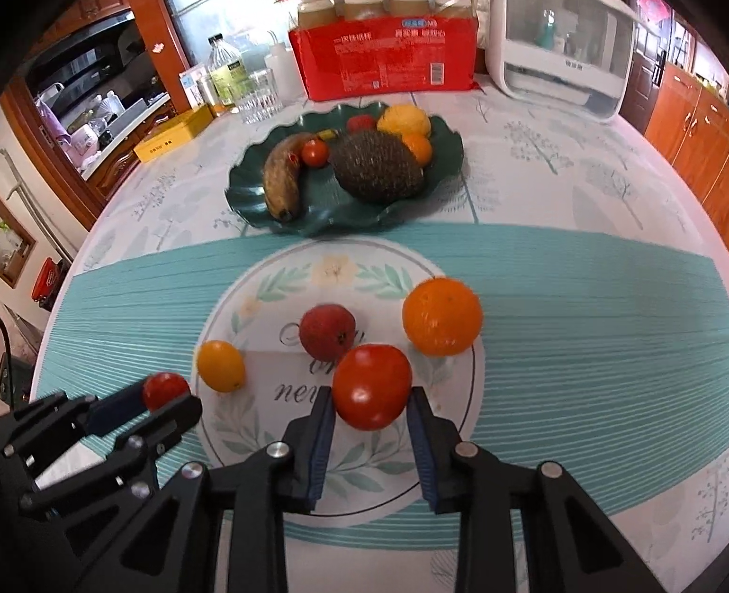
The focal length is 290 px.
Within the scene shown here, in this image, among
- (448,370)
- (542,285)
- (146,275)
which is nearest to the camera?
(448,370)

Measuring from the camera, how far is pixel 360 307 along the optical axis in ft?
0.640

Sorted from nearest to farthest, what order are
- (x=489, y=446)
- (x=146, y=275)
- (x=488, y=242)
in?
(x=489, y=446) < (x=488, y=242) < (x=146, y=275)

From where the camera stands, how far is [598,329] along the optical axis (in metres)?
0.159

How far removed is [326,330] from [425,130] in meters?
0.223

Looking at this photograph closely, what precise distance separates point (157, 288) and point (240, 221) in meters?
0.111

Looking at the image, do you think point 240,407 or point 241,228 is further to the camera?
point 241,228

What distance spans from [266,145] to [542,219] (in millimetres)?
313

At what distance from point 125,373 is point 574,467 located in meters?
0.362

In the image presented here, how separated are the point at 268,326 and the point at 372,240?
0.102 meters

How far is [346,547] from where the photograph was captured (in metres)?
0.116

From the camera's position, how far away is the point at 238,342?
0.637 feet

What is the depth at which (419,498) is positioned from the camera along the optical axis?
0.127 meters

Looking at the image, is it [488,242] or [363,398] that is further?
[488,242]

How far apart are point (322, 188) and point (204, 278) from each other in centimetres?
13.7

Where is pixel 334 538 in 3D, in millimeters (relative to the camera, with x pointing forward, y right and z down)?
(120, -18, 134)

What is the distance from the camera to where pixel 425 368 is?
16.7 centimetres

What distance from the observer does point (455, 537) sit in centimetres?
11.1

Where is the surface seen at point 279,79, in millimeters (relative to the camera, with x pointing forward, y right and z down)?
(419, -162, -415)

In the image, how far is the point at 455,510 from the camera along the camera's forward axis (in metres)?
0.060

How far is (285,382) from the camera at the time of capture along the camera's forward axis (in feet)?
0.571

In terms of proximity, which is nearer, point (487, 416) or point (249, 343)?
point (487, 416)

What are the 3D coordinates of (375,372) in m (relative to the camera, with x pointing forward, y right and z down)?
(0.105, 0.004, 0.028)
